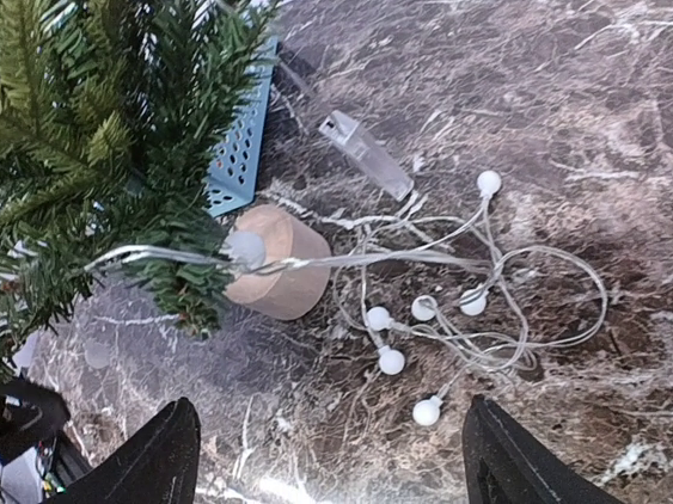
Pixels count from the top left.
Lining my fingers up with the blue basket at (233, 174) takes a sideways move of 9 cm left.
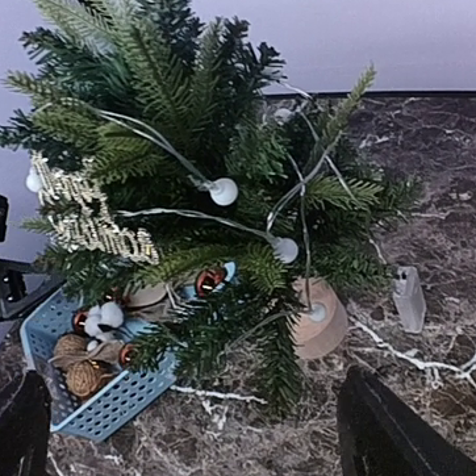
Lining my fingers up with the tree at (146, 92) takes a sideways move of 2 cm left.
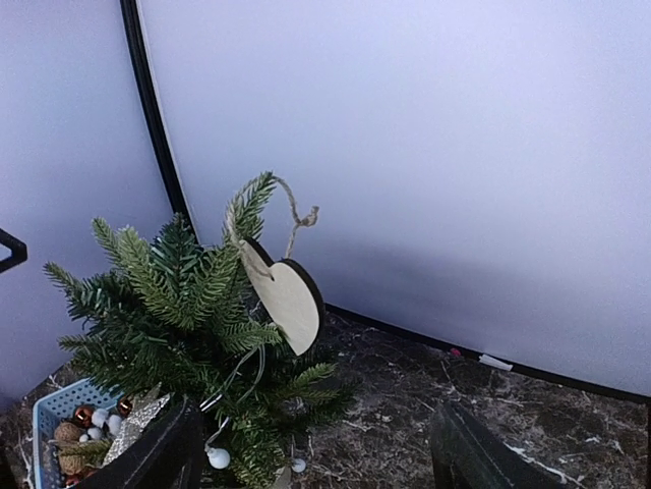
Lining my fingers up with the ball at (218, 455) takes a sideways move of 7 cm left.
